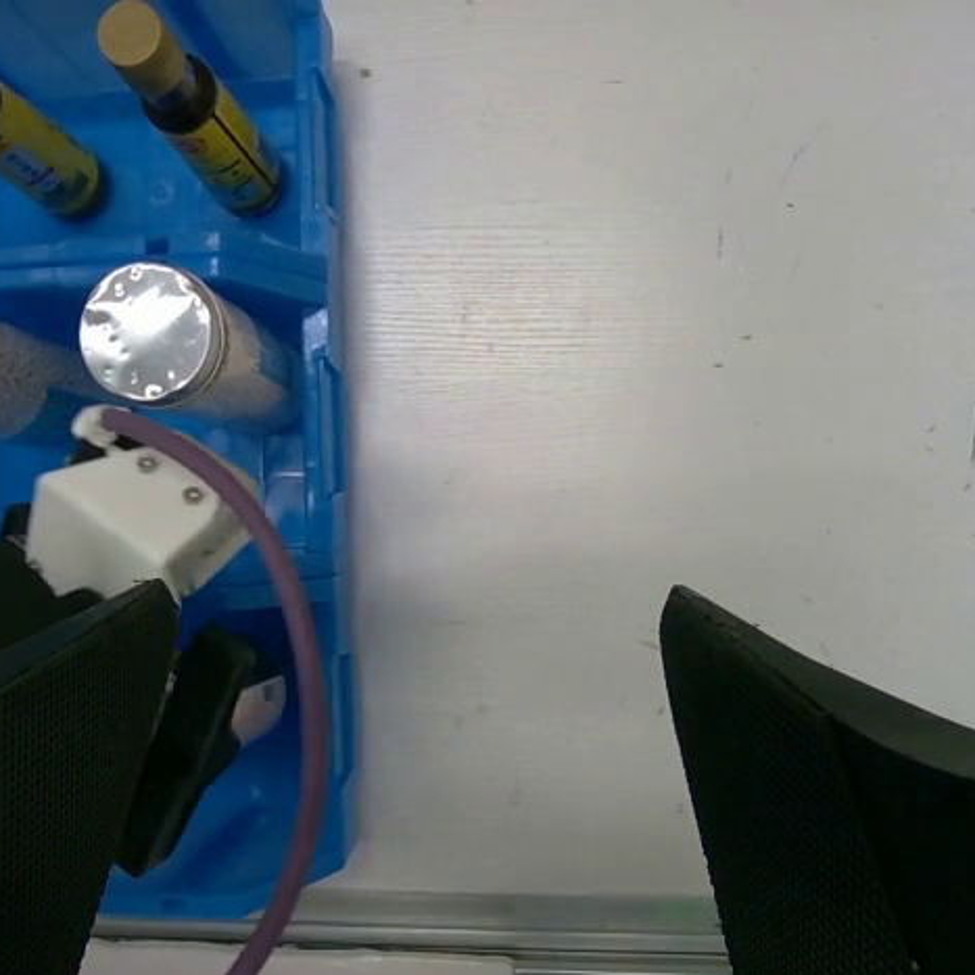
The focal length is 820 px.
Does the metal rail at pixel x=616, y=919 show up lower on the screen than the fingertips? Yes.
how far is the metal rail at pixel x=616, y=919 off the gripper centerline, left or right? Right: 4.0 inches.
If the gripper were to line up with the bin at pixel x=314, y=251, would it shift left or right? Left.
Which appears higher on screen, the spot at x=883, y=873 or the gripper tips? The gripper tips.
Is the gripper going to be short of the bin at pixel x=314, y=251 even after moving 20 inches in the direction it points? No.
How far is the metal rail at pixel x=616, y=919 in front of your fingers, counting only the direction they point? 1.3 inches.
